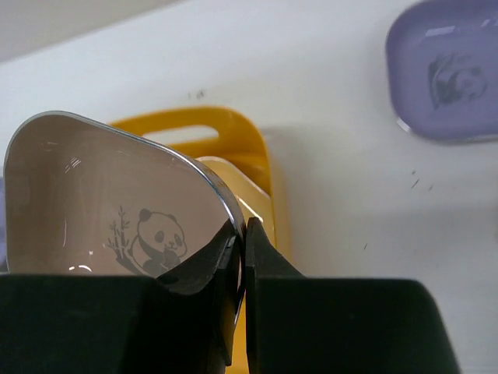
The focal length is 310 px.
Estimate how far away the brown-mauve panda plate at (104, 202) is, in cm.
17.1
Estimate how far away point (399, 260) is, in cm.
30.2
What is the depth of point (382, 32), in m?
0.336
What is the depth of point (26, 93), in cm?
48.5
